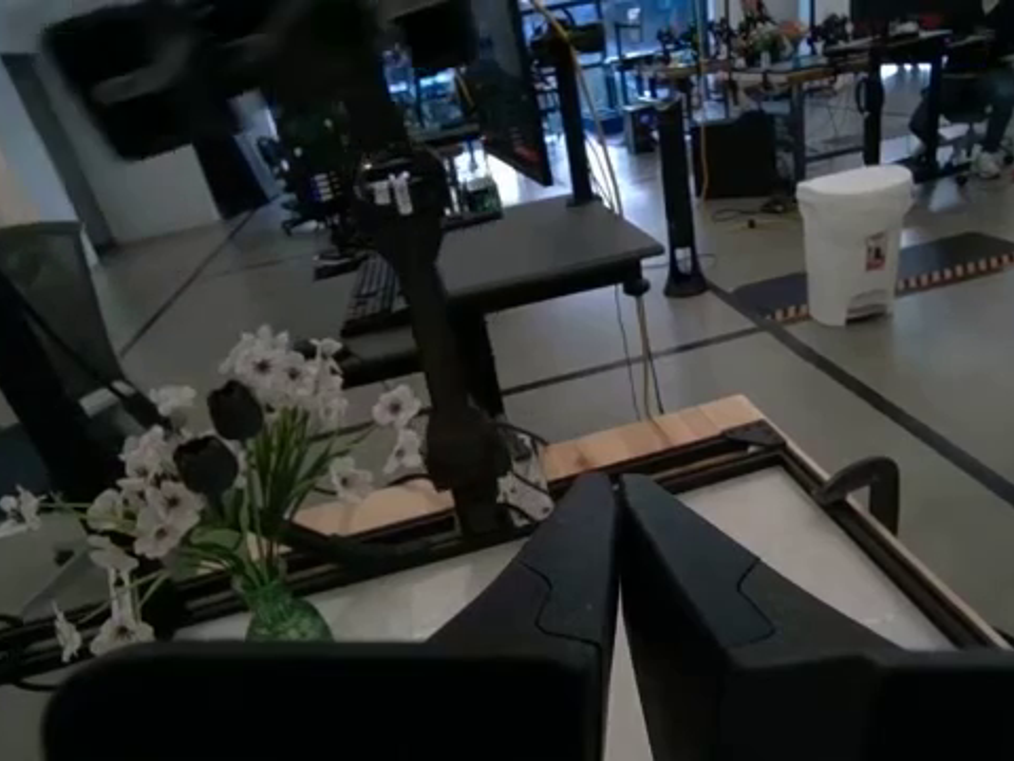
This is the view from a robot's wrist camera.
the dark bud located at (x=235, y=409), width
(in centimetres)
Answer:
3.4 cm
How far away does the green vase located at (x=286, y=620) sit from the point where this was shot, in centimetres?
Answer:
61.0 cm
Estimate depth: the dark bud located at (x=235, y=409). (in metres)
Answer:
0.481 m
